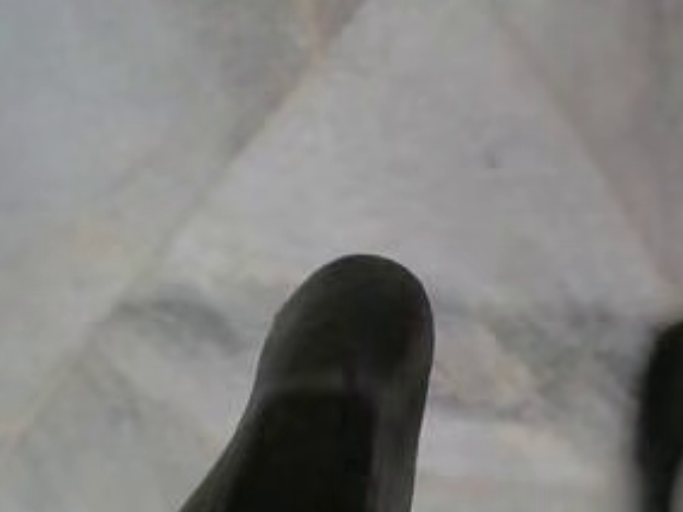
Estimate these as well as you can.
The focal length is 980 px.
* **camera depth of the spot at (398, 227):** 645 mm.
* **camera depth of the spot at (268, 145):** 666 mm.
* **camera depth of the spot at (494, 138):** 632 mm.
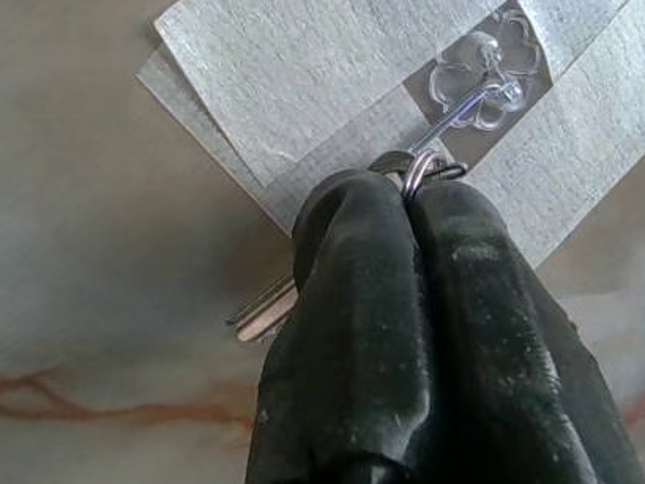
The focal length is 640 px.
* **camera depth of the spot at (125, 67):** 92 mm.
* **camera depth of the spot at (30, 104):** 90 mm.
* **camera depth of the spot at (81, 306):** 108 mm.
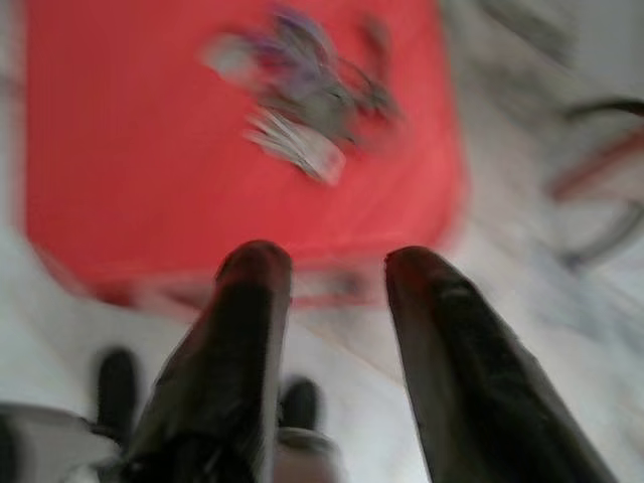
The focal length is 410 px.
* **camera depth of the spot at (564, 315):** 677 mm.
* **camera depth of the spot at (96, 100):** 243 mm.
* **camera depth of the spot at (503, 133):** 802 mm.
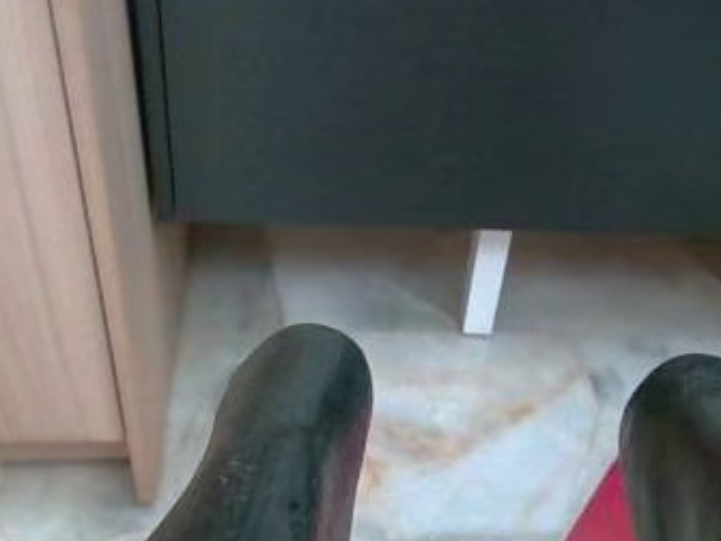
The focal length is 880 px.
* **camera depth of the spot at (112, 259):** 687 mm.
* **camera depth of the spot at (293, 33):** 763 mm.
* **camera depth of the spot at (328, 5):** 752 mm.
